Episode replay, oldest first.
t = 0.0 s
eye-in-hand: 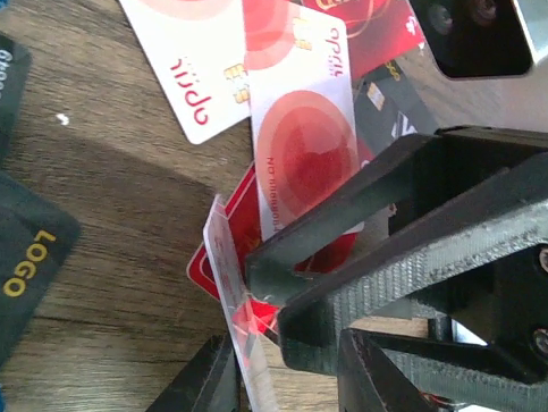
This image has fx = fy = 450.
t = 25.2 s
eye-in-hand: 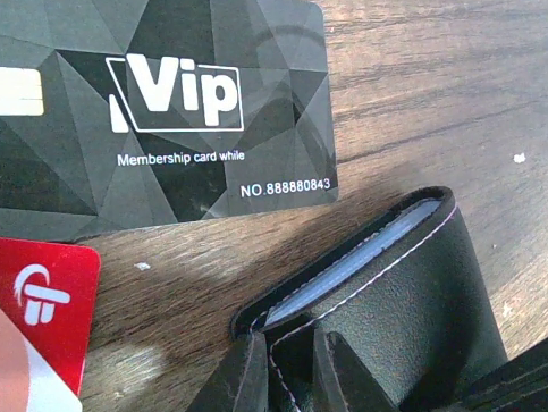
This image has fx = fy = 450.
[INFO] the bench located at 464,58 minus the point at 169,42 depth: 59 millimetres
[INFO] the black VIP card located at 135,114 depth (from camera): 91 millimetres
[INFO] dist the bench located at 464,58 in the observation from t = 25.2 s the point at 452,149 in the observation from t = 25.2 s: 34 millimetres
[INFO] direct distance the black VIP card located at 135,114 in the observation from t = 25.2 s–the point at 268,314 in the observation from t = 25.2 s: 53 millimetres
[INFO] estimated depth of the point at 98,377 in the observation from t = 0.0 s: 109 millimetres
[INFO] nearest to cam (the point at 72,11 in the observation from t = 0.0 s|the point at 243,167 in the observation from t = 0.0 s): the point at 72,11 in the observation from t = 0.0 s
